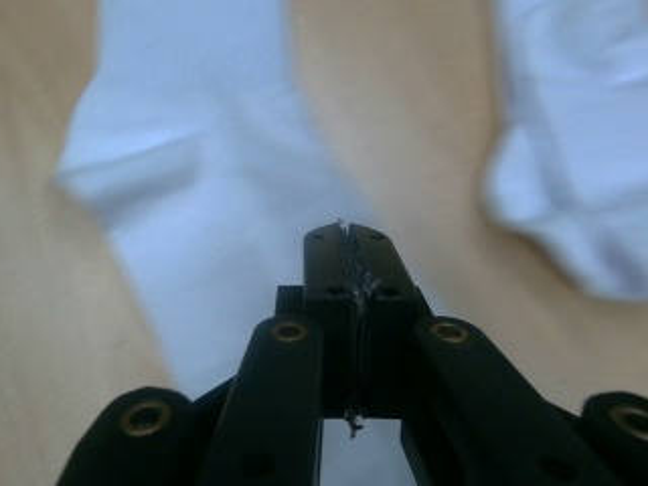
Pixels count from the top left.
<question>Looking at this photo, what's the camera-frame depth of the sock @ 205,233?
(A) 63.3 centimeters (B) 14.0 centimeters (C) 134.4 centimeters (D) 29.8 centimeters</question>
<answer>(B)</answer>
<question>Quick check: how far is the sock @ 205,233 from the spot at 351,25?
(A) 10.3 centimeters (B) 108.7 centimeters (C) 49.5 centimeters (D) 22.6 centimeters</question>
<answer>(A)</answer>
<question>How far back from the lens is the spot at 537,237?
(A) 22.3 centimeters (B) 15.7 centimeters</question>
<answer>(B)</answer>
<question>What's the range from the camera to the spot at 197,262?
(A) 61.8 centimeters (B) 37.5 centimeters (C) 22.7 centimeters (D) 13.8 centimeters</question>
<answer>(D)</answer>
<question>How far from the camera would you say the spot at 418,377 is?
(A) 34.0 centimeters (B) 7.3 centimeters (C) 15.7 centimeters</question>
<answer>(B)</answer>
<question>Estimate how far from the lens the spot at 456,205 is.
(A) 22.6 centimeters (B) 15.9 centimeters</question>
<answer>(B)</answer>
